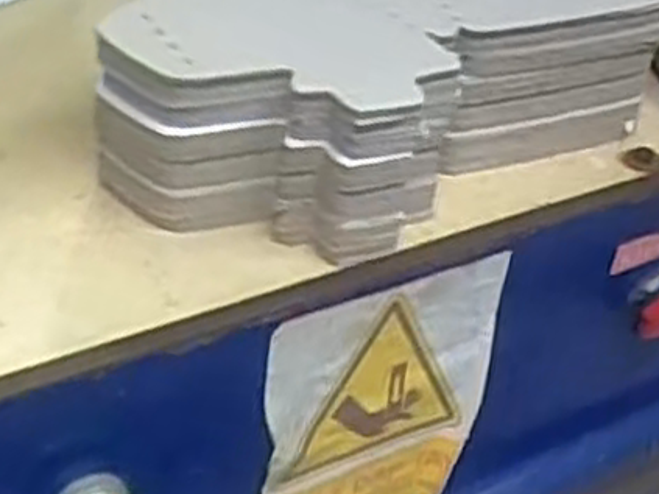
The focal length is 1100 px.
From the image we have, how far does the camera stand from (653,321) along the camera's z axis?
587 millimetres

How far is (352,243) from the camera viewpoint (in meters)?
0.49

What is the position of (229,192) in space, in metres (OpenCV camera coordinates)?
(-0.045, -0.024, 0.493)

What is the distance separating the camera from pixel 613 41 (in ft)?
1.78

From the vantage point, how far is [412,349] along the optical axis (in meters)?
0.52

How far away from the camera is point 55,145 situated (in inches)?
21.15

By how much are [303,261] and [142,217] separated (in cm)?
7.9

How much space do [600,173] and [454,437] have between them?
0.16 m

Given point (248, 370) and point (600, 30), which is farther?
point (600, 30)

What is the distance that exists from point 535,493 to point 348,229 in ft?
0.78

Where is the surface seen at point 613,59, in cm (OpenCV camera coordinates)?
(14.4, -9.5, 55.4)

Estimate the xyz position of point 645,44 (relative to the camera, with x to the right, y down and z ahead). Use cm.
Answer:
(16.2, -10.4, 55.9)

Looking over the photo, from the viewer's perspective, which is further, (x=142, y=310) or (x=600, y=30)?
(x=600, y=30)

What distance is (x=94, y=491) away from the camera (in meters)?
0.45

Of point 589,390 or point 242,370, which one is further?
point 589,390

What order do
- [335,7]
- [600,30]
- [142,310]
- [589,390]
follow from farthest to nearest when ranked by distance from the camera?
[589,390] → [335,7] → [600,30] → [142,310]

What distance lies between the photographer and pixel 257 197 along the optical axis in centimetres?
49.7

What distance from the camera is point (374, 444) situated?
0.55 metres

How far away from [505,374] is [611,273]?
0.253 ft

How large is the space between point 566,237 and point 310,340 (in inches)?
5.63

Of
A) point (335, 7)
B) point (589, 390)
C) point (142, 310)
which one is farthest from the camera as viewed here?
point (589, 390)

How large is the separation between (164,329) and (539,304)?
0.708 ft

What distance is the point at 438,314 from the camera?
511mm
